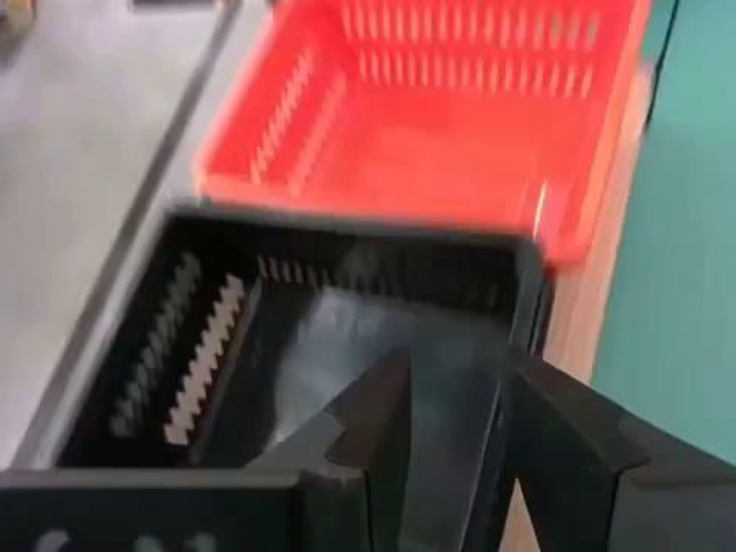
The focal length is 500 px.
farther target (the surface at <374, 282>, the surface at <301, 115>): The surface at <301, 115>.
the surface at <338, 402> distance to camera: 7.7 cm.
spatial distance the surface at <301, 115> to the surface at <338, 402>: 19.1 cm.
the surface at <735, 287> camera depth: 21.4 cm.
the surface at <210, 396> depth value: 22.6 cm.
